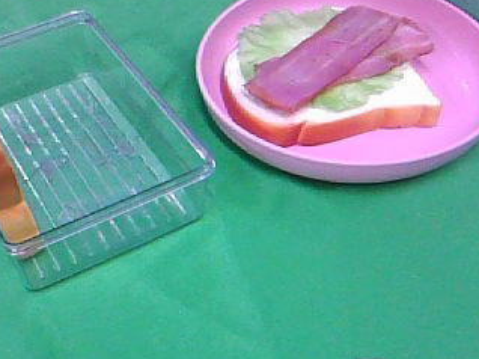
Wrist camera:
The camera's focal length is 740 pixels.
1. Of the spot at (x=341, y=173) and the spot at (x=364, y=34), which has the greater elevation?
The spot at (x=364, y=34).
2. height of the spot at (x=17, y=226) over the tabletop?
About 3.5 centimetres.
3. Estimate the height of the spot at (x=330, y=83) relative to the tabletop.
About 3.7 centimetres.
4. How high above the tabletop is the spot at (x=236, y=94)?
About 2.6 centimetres.
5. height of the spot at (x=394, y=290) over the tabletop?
About 0.0 centimetres.
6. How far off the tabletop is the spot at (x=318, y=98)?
About 3.0 centimetres.
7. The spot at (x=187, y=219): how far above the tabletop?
About 0.0 centimetres.
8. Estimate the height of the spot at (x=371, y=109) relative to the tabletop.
About 2.3 centimetres.
